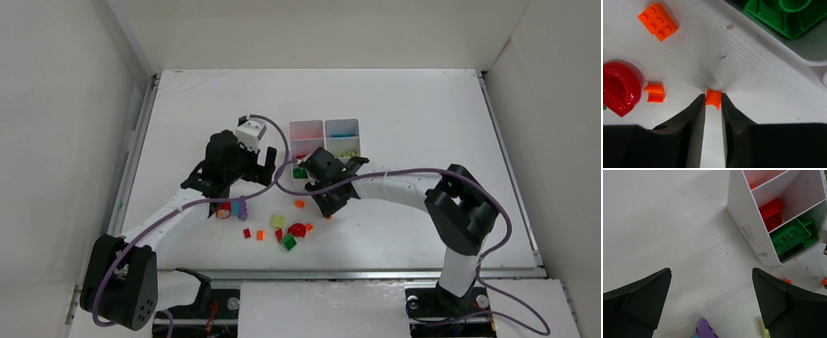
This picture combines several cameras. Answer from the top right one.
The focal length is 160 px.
Tell me which way, left or right, the TCP should go for the white plastic divided tray located at (812, 57).
right
In this image, how far are the gripper's fingertips from the green brick located at (781, 8)? Answer in inches.
3.9
